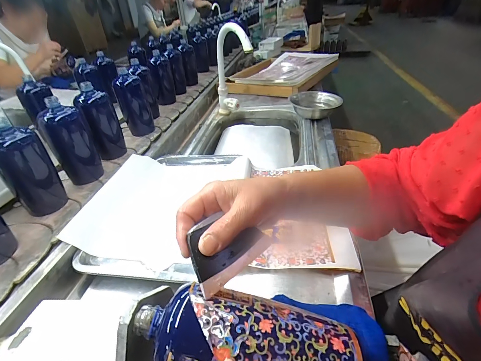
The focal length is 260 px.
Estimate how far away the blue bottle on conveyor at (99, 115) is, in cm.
67.7
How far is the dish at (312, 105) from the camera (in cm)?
84.7
